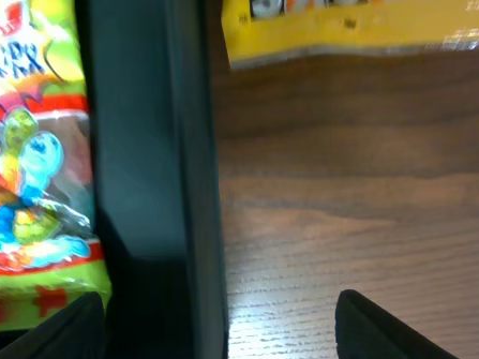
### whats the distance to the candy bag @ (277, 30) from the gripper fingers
116 millimeters

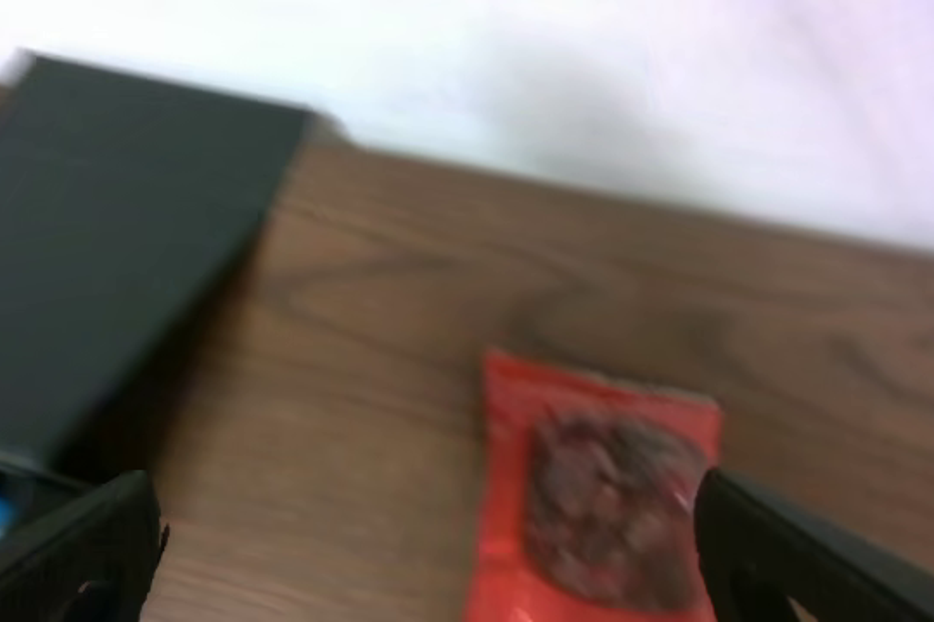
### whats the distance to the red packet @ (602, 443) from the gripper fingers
165 millimeters

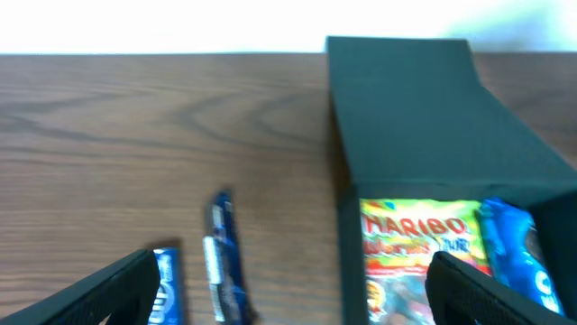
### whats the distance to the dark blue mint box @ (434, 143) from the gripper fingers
236 millimeters

